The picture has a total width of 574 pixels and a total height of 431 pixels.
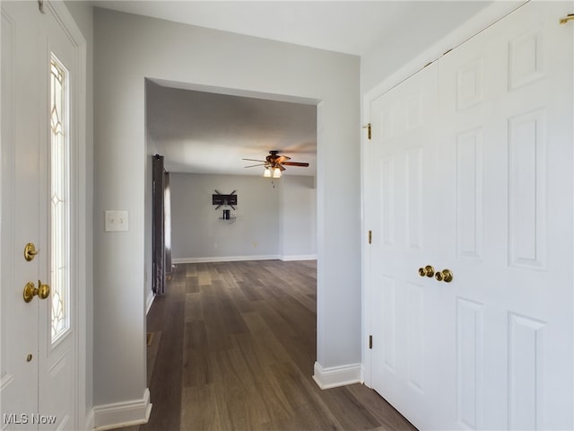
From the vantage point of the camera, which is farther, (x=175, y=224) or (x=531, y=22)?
(x=175, y=224)

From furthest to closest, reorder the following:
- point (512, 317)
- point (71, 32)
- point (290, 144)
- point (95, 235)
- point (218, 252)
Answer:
point (218, 252), point (290, 144), point (95, 235), point (71, 32), point (512, 317)

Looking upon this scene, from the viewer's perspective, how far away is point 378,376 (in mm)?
1975

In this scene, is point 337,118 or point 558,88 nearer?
point 558,88

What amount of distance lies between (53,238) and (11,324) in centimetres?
46

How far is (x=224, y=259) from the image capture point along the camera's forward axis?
26.5 ft

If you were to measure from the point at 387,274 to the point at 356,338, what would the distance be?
1.97ft

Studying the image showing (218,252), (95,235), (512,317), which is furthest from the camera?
(218,252)

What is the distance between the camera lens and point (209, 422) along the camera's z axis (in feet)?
5.57

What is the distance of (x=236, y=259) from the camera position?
8.16 metres

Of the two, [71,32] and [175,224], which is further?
[175,224]

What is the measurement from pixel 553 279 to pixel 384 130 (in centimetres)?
124

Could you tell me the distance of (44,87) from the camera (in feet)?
3.76

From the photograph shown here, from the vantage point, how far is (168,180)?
554cm

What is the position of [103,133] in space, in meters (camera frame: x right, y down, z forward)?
(-1.05, -0.47, 1.65)

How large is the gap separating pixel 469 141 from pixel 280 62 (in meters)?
1.32

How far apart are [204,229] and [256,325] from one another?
503 cm

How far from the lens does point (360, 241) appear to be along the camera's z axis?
7.07ft

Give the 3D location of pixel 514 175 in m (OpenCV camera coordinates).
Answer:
(0.90, -0.16, 1.15)

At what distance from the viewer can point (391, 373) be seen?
1.85m

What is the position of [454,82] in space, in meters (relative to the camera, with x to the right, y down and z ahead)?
(0.82, -0.66, 1.43)

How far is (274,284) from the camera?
5391 millimetres

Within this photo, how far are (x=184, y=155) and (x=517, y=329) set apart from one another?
569 centimetres
